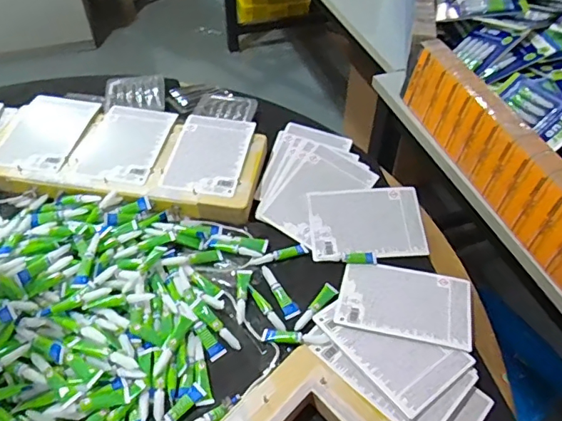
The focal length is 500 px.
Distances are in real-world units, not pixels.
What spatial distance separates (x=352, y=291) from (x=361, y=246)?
86mm

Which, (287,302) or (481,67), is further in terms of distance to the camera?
(481,67)

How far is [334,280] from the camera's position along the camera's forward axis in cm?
67.6

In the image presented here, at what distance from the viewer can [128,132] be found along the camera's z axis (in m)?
0.82

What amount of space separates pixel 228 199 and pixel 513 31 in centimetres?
60.0

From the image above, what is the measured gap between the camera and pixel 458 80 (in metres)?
0.80

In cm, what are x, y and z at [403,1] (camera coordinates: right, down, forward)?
(30.6, -52.1, 121.6)

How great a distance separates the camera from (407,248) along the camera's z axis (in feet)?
2.34

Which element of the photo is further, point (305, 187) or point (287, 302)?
point (305, 187)

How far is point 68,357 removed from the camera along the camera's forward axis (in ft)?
1.83

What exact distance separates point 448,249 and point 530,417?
0.87 meters

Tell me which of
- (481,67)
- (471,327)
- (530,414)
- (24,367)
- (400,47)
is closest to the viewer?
(24,367)

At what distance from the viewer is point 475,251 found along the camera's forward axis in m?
1.40

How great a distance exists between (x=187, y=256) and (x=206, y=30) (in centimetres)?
226.1

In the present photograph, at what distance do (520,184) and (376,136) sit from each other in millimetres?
404

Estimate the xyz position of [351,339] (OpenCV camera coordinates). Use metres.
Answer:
(0.088, 0.159, 0.609)

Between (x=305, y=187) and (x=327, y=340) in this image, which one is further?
(x=305, y=187)

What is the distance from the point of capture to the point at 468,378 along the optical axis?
57.8 cm

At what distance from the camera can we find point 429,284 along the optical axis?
2.192 ft

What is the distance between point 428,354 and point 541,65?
554 mm

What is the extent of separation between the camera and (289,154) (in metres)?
0.81

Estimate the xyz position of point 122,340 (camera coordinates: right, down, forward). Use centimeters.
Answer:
(-18.6, 15.3, 59.3)

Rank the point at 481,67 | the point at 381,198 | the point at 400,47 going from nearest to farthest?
the point at 381,198, the point at 481,67, the point at 400,47
